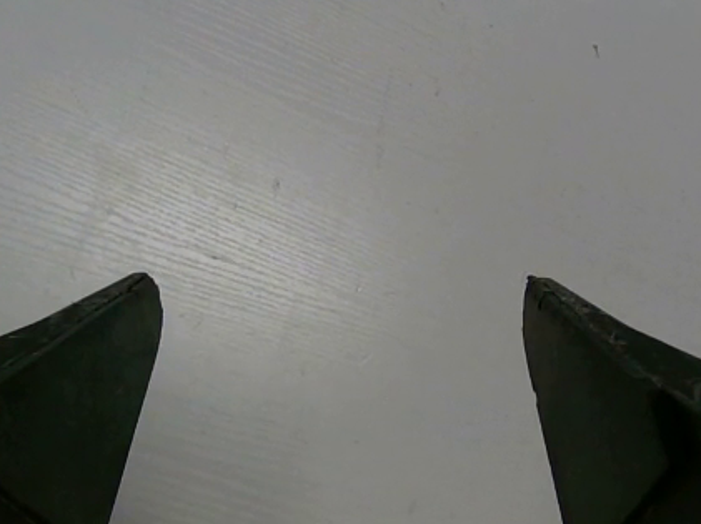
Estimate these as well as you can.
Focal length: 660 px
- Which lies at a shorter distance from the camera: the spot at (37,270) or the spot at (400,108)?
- the spot at (37,270)
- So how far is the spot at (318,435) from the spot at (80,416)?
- approximately 24.7 centimetres
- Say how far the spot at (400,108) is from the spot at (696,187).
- approximately 24.5 centimetres
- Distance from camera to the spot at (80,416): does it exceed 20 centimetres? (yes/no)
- no
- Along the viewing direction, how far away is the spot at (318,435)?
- approximately 34.7 centimetres
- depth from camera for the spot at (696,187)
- approximately 47.3 centimetres
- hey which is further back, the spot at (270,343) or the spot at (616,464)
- the spot at (270,343)
